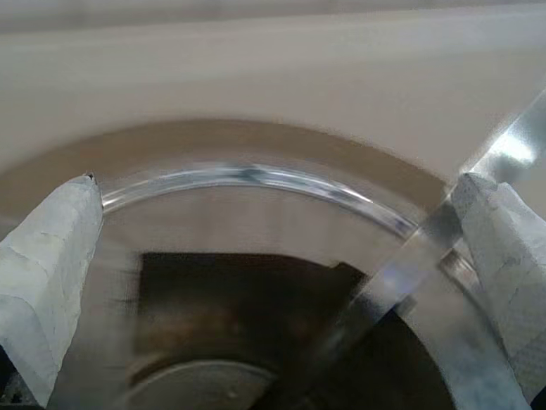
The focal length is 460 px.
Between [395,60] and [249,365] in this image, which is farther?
[395,60]

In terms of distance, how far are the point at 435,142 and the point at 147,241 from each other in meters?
0.171

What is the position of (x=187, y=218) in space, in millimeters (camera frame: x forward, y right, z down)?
(204, -39, 6)

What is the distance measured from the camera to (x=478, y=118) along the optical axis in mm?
288

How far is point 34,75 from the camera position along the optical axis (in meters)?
0.241

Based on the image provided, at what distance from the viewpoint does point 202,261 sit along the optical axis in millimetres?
193

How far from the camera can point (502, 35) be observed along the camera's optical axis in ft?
1.119

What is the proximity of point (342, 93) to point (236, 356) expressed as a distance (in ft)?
0.574

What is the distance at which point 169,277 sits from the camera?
0.610 ft

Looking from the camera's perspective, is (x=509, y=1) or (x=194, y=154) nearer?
(x=194, y=154)

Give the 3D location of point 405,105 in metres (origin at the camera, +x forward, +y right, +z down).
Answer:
(0.285, 0.080, -0.060)

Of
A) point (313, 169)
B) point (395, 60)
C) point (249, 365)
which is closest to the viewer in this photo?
point (249, 365)

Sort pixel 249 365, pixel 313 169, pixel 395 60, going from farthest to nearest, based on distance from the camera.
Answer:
pixel 395 60, pixel 313 169, pixel 249 365

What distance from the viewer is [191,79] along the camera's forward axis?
270 mm

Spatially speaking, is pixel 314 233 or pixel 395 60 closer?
pixel 314 233

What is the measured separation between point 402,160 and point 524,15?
0.600 feet

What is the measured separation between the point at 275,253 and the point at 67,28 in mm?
176

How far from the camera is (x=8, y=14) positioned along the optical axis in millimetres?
238

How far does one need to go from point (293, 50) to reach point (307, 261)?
0.499ft

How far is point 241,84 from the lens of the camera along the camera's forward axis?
10.73 inches

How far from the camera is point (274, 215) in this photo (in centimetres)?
21.3

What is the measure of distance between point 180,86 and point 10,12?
0.322 feet

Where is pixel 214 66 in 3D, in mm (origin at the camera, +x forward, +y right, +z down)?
(276, -36, -83)
